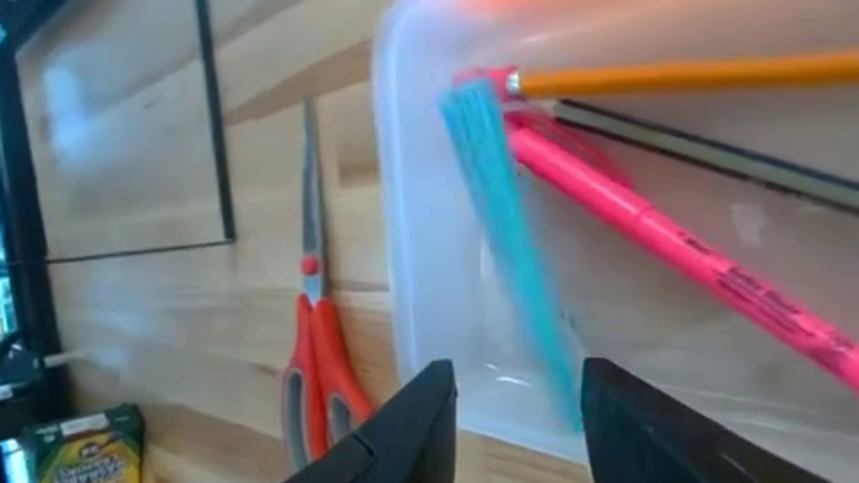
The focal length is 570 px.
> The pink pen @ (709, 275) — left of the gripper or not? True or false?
False.
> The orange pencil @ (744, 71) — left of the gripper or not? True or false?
False.
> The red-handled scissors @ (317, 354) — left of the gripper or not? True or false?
True.
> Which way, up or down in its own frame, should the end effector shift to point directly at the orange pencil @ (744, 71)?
Up.
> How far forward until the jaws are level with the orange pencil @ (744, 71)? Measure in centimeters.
~5.9 cm.
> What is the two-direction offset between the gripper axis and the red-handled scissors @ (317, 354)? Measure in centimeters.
8.8 cm to the left, then 7.5 cm down.
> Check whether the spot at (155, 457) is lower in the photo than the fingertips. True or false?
True.
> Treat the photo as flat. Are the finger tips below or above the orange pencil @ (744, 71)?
Below.
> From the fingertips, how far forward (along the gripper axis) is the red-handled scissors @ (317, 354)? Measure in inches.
~6.1 in.
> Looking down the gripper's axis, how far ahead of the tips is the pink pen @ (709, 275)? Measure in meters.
~0.039 m.
